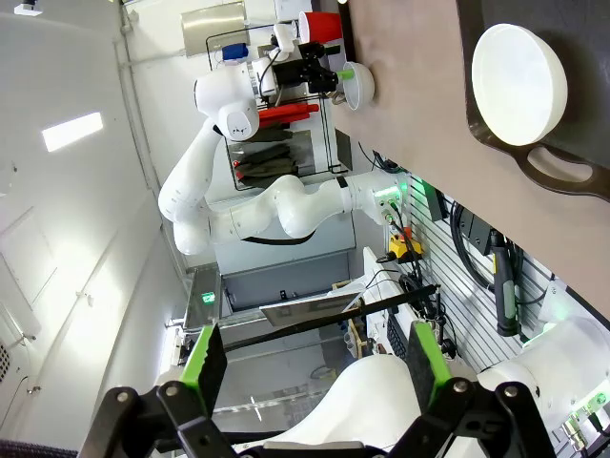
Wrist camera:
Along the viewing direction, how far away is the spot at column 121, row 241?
I'd estimate 287 cm.
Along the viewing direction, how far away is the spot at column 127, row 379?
I'd estimate 240 cm.
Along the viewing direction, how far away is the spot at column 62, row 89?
I'd estimate 205 cm.
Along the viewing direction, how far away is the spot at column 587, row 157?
I'd estimate 23 cm.
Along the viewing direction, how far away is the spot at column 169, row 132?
I'd estimate 374 cm.
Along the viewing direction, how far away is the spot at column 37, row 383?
I'd estimate 137 cm.
